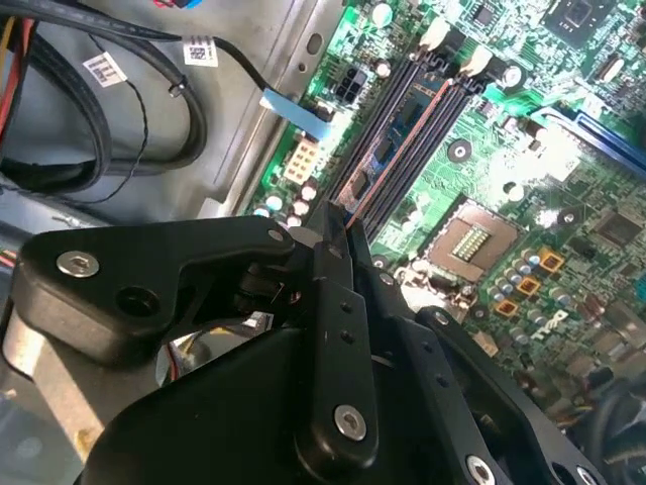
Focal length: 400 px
Query: From this vantage point, how far off is the point at (x=502, y=96) (cm)? Answer in a sentence.
Result: It's 18.2 cm away.
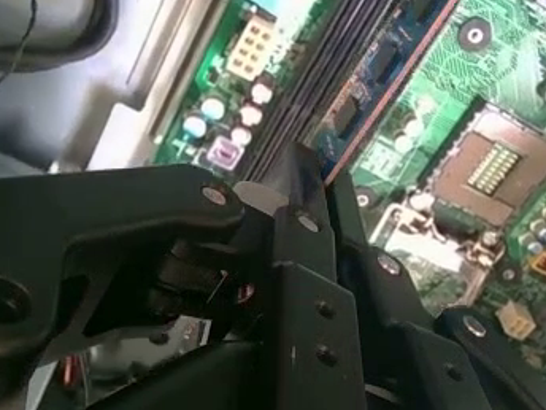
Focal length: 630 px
Query: From this vantage point, how far off is the point at (x=310, y=3) (cm)? Answer in a sentence.
Result: It's 20.8 cm away.
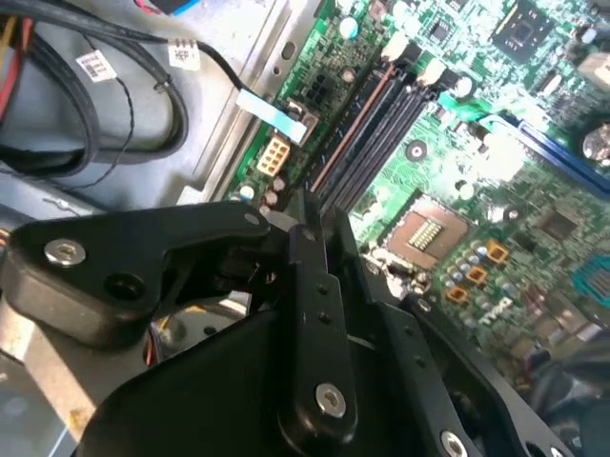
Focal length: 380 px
Query: From this vantage point, how far off is the point at (x=335, y=44) (cm)? Answer in a sentence.
Result: It's 17.9 cm away.
